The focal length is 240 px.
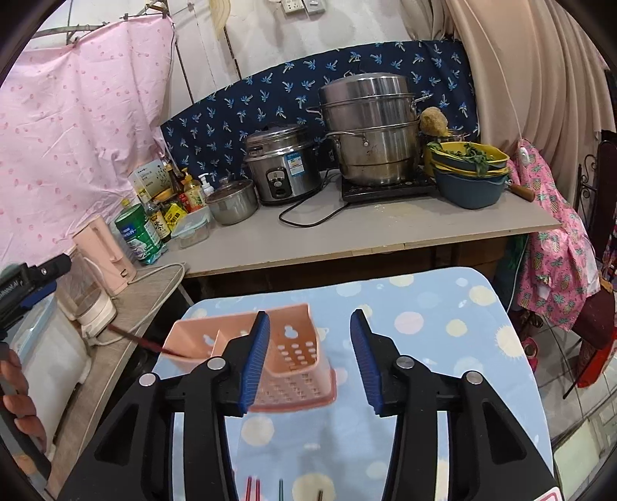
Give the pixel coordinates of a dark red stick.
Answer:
(143, 341)

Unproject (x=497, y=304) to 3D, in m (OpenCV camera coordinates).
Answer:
(0.324, 0.079, 0.315)

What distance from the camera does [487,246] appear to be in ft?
1.882

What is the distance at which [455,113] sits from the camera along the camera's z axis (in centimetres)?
66.0

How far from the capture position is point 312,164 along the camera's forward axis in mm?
777

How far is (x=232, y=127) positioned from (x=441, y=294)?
1.021m

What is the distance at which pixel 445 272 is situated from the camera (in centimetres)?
41.8

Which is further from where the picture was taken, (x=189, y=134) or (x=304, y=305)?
(x=189, y=134)

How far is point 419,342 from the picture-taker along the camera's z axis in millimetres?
318

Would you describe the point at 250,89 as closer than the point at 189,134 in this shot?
Yes

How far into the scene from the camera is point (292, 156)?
712 mm

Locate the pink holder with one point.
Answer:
(270, 360)

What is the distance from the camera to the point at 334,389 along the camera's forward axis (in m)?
0.293

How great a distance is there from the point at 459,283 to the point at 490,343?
5.57 inches

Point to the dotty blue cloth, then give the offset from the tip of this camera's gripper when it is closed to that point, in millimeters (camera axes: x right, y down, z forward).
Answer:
(455, 328), offset (227, 72, 185)

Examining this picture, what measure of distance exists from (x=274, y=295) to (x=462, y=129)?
35.18 inches

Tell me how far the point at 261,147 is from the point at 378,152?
1.216 feet

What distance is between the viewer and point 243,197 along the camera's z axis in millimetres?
772

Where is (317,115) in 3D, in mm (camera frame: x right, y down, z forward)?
(31, -584, 843)

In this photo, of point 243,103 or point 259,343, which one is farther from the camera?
point 243,103
